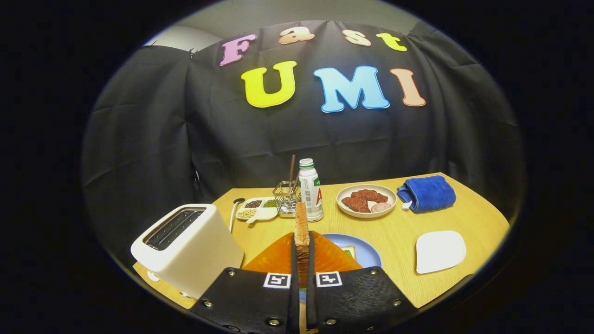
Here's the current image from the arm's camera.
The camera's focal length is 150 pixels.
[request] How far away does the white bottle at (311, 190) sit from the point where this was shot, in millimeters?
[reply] 407 mm.
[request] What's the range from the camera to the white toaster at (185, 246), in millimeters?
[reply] 133 mm.
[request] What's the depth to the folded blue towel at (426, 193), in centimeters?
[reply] 34.9 cm.
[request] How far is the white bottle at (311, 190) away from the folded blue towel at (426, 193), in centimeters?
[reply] 36.7 cm.
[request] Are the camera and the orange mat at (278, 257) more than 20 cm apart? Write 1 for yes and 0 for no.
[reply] 0
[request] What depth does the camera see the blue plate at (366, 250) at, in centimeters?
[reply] 25.4 cm.
